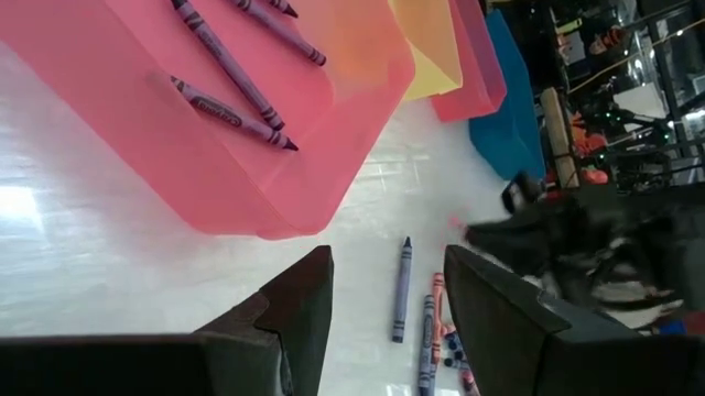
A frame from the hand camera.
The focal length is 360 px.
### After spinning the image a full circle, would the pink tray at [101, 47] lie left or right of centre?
left

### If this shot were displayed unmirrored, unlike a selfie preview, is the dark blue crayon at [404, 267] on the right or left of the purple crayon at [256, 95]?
right

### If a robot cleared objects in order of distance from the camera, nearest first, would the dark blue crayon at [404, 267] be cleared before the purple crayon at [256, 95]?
no

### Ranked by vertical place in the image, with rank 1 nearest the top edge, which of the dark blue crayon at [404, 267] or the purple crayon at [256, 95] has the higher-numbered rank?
the dark blue crayon

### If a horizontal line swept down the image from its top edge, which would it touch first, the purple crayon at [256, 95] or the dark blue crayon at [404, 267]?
the purple crayon

